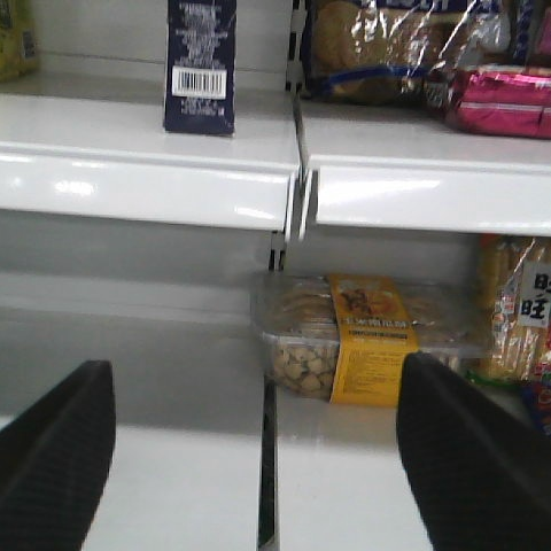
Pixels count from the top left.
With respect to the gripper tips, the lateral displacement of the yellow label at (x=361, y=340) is 0.103 m right.
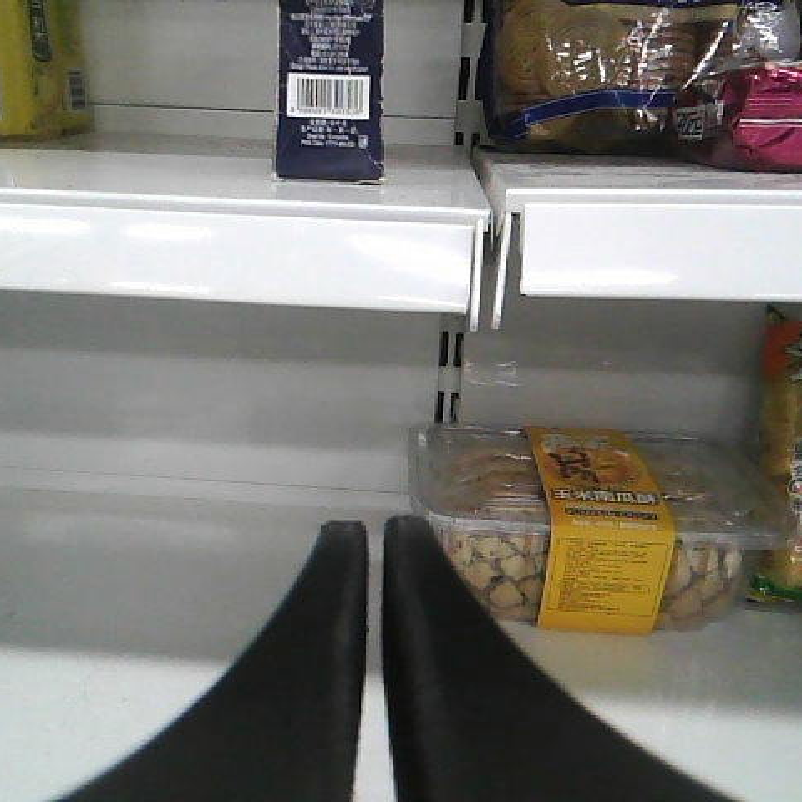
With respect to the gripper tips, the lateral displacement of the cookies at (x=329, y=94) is 0.013 m left.
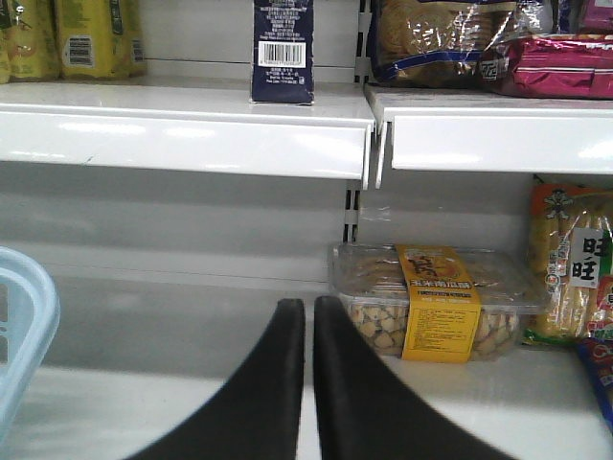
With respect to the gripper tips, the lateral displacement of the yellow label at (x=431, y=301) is 0.134 m right.
